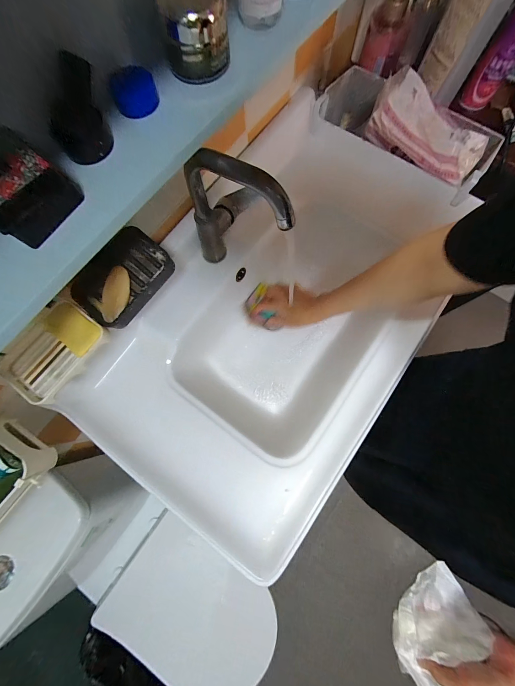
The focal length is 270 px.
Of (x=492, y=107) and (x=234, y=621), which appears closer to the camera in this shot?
(x=492, y=107)

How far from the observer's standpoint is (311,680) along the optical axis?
1060 millimetres

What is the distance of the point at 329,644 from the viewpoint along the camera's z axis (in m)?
1.10

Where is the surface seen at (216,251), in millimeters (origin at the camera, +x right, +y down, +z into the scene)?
(-79, -175, 509)

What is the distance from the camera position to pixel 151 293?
396 millimetres

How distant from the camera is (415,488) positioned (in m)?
0.49

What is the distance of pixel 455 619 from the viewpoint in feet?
1.24

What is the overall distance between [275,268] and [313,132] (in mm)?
308

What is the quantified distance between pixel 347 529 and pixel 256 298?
44.05 inches

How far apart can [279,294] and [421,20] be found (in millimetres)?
659

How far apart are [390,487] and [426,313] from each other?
0.39 metres

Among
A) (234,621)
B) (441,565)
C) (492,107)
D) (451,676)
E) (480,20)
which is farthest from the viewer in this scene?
(234,621)

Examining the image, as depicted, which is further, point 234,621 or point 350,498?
point 350,498

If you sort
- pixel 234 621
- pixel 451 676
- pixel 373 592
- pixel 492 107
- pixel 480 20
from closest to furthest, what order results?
pixel 451 676 < pixel 480 20 < pixel 492 107 < pixel 234 621 < pixel 373 592

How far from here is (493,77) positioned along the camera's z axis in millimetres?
568

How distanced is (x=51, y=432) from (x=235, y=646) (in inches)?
30.47

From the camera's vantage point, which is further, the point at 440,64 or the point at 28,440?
the point at 440,64

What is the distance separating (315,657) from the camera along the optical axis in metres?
1.09

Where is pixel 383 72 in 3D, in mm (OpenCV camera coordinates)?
(307, -658, 648)

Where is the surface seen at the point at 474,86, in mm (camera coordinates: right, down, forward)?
(472, -558, 579)

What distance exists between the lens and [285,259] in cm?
67.2

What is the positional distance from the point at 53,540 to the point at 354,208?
970 millimetres

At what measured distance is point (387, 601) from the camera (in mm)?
1035
